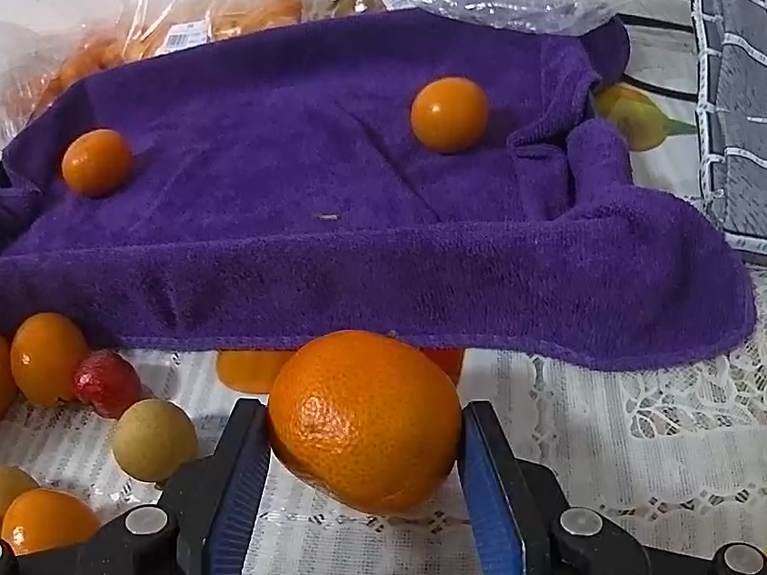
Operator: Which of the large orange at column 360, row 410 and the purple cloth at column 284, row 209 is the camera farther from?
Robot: The purple cloth
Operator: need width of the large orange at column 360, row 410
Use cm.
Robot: 4.1 centimetres
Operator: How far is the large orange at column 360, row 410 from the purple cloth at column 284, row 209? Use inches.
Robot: 5.7 inches
